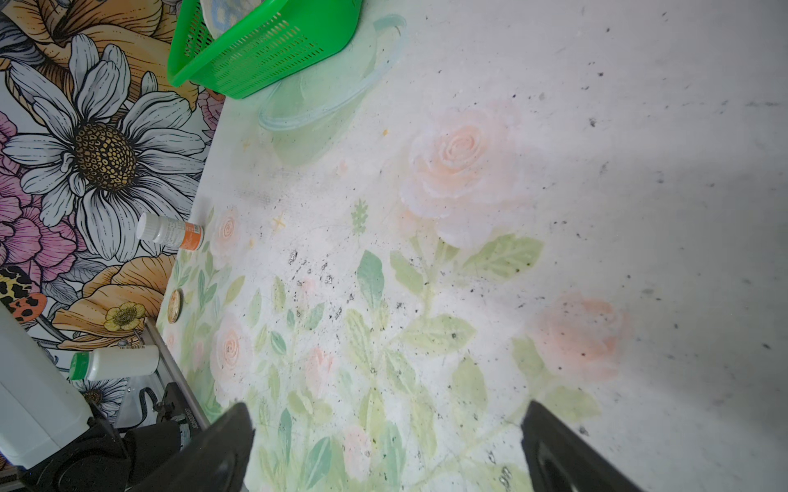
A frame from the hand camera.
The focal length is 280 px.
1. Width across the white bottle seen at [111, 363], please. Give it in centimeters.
Roughly 5.1 cm.
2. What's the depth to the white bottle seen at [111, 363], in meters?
I'd say 0.460 m.
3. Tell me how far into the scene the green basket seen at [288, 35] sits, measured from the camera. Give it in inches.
It's about 12.3 in away.
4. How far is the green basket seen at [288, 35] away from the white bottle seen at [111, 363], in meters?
Around 0.551 m, point to point.
